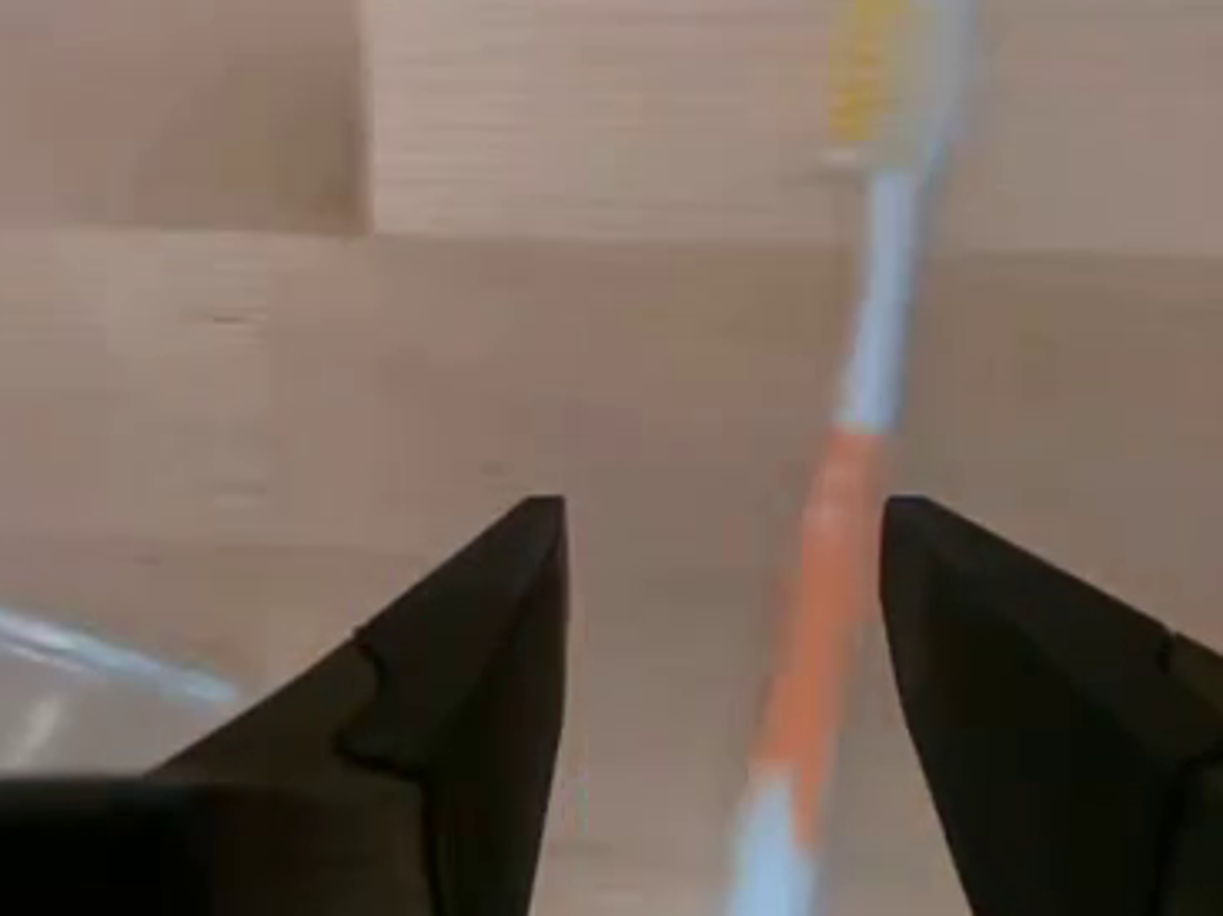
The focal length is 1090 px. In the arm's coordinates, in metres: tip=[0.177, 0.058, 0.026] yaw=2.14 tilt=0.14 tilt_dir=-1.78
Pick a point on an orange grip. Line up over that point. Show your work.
Orange grip: pixel (820, 586)
Going straight down, the gripper lands at: (744, 421)
Gap right in the picture ≈ 0.012 m
Gap up in the picture ≈ -0.024 m
Picture right, in the arm's axes = (cos(yaw), sin(yaw)) = (cos(2.14), sin(2.14)) = (-0.539, 0.842)
Picture up, in the arm's axes = (-sin(yaw), cos(yaw)) = (-0.842, -0.539)
Move = gap right × picture right + gap up × picture up = 0.012 × (-0.539, 0.842) + (-0.024) × (-0.842, -0.539) = (0.014, 0.023) m
Goal = tip + move = (0.177, 0.058) + (0.014, 0.023) = (0.191, 0.081) m
Length of the move = √(0.014² + 0.023²) = 0.027 m
Already lined up (within 0.02 m)? 0.027 ≥ 0.02, so no
